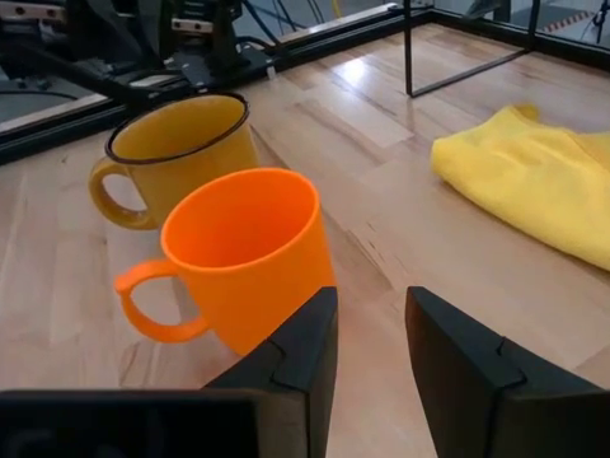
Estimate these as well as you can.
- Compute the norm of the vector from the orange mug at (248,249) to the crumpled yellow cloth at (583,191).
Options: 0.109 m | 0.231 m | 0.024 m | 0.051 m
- 0.231 m
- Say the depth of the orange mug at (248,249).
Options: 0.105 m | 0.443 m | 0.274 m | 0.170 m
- 0.274 m
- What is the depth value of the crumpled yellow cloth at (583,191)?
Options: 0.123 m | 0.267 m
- 0.267 m
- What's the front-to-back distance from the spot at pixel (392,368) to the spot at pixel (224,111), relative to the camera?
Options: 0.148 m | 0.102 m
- 0.148 m
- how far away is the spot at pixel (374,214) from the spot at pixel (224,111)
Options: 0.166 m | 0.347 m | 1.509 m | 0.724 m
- 0.166 m
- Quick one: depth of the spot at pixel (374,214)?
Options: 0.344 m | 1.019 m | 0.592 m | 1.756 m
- 0.344 m
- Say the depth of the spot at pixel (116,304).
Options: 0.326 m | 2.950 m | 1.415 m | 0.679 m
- 0.326 m
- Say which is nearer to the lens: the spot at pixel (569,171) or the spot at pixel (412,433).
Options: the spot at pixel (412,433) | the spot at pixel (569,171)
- the spot at pixel (412,433)
